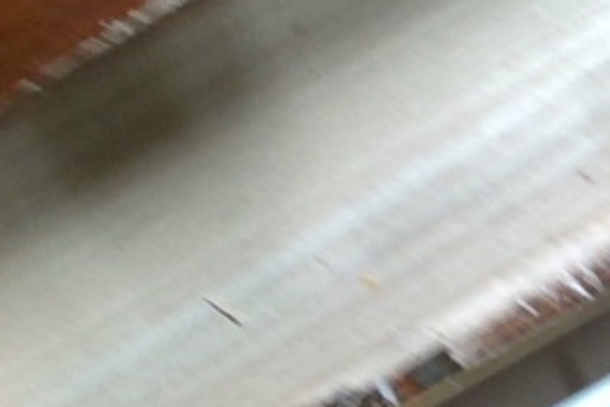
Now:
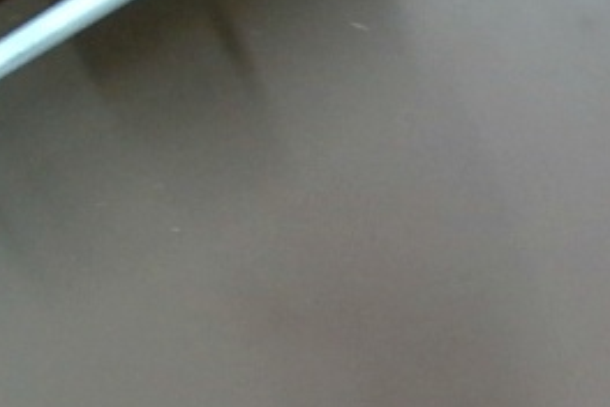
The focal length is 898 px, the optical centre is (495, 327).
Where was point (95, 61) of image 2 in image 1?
out of view
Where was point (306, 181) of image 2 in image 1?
out of view
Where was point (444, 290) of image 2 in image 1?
out of view
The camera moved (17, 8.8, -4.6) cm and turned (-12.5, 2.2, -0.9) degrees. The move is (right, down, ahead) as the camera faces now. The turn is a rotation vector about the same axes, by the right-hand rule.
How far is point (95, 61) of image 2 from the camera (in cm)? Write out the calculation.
Match in image 1: out of view, so can't triangulate
Depth by eye ≈ 48.6 cm
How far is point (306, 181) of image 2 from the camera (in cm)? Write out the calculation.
Match in image 1: out of view, so can't triangulate
Depth by eye ≈ 49.1 cm
